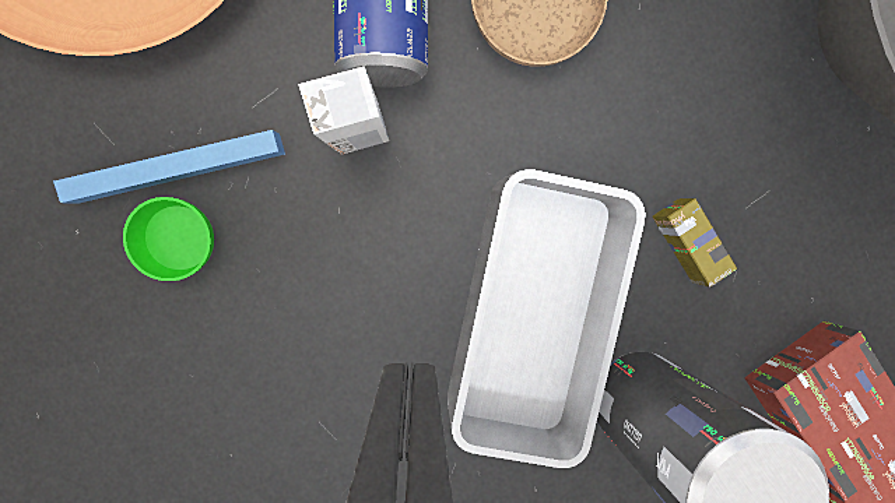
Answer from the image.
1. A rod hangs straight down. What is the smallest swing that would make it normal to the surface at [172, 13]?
28°
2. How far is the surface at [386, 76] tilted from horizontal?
90°
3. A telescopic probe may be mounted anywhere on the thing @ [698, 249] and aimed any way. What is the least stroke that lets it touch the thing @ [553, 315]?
0.027m
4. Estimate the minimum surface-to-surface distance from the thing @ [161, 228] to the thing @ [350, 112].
0.089m
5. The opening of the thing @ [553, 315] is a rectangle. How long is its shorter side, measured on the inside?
0.075m
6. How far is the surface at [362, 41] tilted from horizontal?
18°
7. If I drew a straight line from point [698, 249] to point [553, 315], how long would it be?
0.100m
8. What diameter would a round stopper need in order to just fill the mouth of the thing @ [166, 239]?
0.047m
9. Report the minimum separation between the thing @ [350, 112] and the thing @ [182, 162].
0.034m
